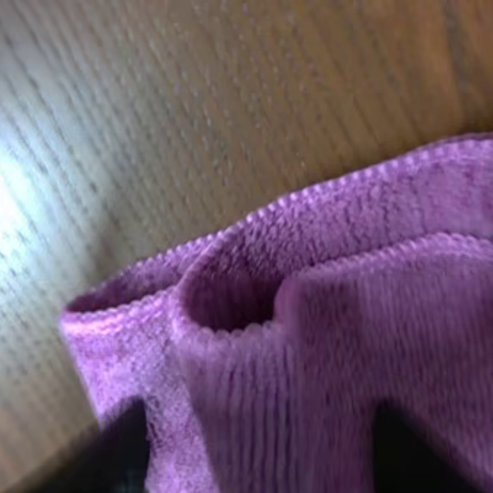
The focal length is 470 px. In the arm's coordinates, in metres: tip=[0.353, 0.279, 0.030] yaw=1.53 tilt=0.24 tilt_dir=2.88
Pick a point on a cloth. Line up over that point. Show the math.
Cloth: at (471, 285)
Going straight down, the gripper lands at: (255, 433)
Gap right in the image ≈ 0.061 m
Gap up in the image ≈ 0.021 m
Image right, in the arm's axes = (cos(yaw), sin(yaw)) = (cos(1.53), sin(1.53)) = (0.041, 0.999)
Image up, in the arm's axes = (-sin(yaw), cos(yaw)) = (-0.999, 0.041)
Move = gap right * image right + gap up * image up = 0.061 * (0.041, 0.999) + 0.021 * (-0.999, 0.041) = (-0.018, 0.062) m
New position = tip + move = (0.353, 0.279) + (-0.018, 0.062) = (0.335, 0.341) m
Distance to move = sqrt((-0.018)^2 + 0.062^2) = 0.065 m
Lined up before the move (within 0.02 m)? 0.065 >= 0.02, so no
